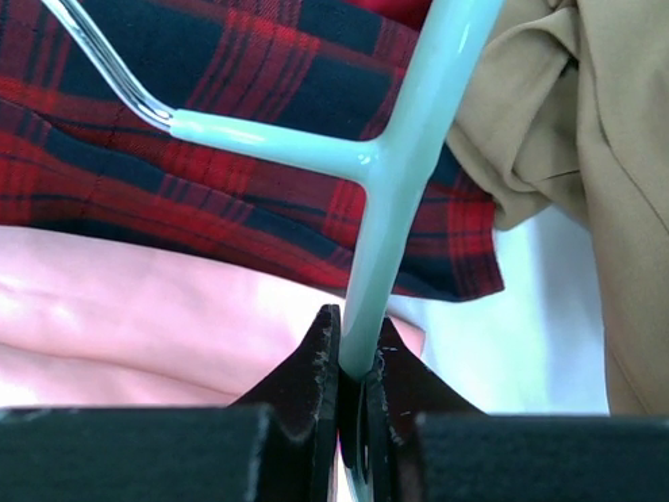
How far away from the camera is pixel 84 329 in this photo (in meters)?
0.207

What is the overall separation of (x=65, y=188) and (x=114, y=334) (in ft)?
0.212

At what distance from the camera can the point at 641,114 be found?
0.792ft

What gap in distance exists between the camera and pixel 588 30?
9.61 inches

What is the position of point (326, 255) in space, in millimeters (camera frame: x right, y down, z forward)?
(-4, 1, 254)

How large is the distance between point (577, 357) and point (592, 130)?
11.4cm

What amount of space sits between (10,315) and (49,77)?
8.5 centimetres

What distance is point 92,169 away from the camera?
21.1 centimetres

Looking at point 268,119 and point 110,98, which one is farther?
point 268,119

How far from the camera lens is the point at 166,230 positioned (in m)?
0.245

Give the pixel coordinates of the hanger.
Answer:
(391,164)

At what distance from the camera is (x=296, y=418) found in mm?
74

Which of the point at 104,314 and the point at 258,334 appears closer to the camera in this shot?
the point at 104,314

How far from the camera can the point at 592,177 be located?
0.833 feet

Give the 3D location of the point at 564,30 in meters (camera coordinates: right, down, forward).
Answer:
(0.110, -0.106, 0.246)

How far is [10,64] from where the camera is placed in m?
0.173

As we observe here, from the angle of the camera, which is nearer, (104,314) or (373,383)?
(373,383)

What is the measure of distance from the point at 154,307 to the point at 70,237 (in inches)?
1.73
